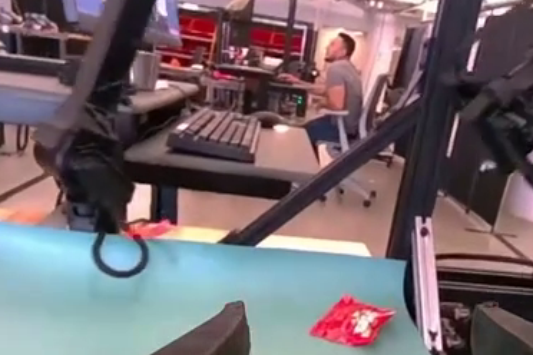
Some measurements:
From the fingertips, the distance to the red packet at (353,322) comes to 365mm.
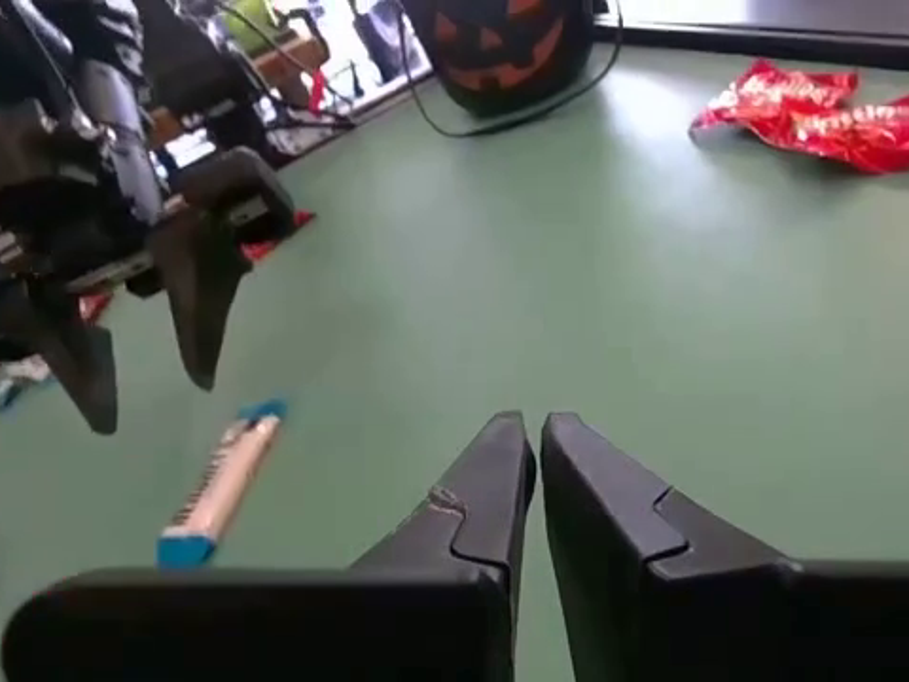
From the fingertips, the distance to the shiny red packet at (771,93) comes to 326mm.
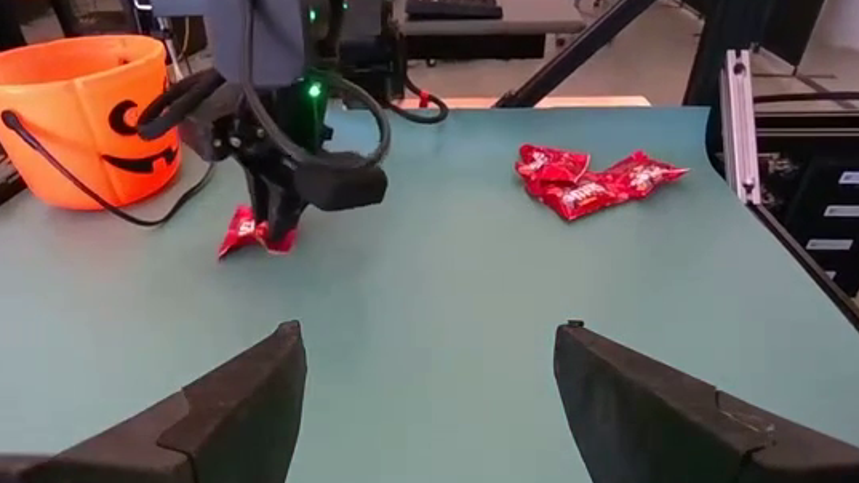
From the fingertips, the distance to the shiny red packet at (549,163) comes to 439mm.
